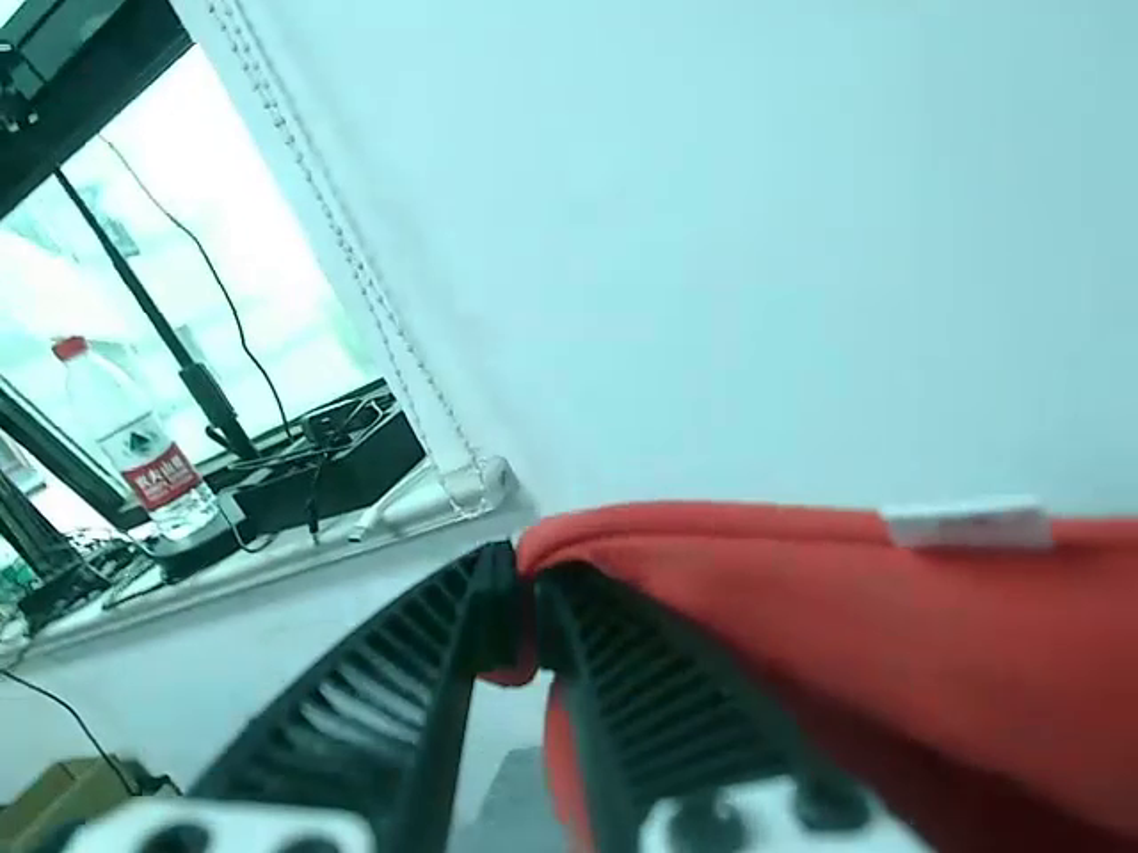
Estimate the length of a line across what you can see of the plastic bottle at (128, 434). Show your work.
Actual span ~ 6.7 cm
Endpoints: (104, 452), (155, 416)
Apparent span = sqrt((155 - 104)**2 + (452 - 416)**2) = 62 px
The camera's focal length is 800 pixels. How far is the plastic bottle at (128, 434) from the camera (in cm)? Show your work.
Distance from the camera = focal length * actual span / apparent span = 800 * 6.7 / 62 = 86.5 cm
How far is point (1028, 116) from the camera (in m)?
0.438
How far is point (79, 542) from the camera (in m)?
1.108
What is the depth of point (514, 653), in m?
0.124
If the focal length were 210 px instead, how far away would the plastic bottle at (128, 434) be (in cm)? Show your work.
Distance from the camera = focal length * actual span / apparent span = 210 * 6.7 / 62 = 22.7 cm
